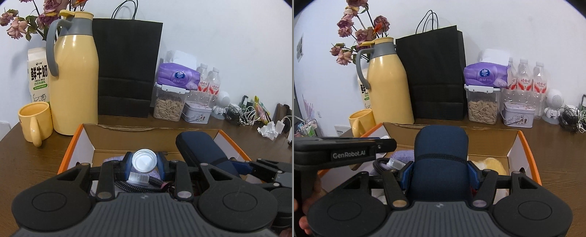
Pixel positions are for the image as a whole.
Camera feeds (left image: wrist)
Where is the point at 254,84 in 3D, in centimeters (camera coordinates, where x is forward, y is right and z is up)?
(59.0, 64.5, 22.4)

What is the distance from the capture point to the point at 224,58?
0.516 m

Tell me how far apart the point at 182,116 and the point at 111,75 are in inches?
11.91

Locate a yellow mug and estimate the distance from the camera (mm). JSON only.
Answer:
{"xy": [34, 122], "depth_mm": 227}

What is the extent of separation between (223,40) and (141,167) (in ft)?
2.156

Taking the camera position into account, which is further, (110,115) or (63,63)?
(110,115)

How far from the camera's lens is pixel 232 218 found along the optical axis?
0.119 ft

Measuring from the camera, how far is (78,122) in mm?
313

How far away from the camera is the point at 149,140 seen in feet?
0.949

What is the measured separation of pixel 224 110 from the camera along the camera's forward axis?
595 millimetres

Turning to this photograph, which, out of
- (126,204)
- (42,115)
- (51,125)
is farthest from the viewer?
(51,125)

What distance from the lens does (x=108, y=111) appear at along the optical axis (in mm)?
454

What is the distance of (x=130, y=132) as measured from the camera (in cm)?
27.3

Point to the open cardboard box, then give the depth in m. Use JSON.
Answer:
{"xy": [146, 129], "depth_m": 0.275}

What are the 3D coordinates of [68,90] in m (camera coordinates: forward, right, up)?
(0.267, -0.173, 0.071)

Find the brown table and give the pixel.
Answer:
(27, 160)

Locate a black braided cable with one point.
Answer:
[131, 188]

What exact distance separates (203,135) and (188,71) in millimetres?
272

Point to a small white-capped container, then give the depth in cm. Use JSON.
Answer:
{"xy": [144, 160], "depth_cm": 13.5}

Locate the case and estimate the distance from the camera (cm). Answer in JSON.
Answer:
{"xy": [199, 148], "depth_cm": 17.0}

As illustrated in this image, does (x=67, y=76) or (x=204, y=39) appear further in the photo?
(x=204, y=39)

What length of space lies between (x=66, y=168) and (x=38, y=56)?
14.49 inches

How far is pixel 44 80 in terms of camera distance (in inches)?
12.91
